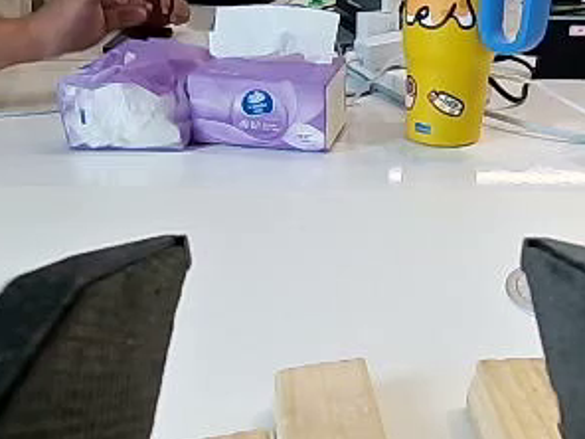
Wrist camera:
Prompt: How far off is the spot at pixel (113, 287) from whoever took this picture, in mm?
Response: 76

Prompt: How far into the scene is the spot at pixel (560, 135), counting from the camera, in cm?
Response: 51.8

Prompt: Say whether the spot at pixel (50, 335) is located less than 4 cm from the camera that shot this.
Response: No

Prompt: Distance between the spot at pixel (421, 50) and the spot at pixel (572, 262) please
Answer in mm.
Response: 433

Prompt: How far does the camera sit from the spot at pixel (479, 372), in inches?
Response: 8.3

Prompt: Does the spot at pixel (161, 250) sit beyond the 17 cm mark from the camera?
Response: No

